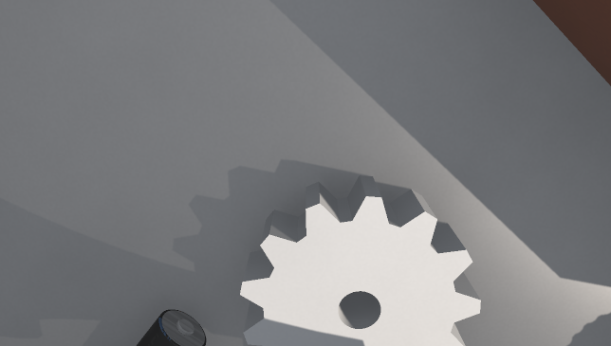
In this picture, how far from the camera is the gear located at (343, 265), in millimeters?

118 millimeters

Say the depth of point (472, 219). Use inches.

5.2 inches

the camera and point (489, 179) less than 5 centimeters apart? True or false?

false

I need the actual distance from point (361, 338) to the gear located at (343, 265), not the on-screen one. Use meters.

0.020 meters

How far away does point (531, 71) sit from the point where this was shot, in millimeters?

122 millimeters

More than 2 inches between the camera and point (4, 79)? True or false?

true

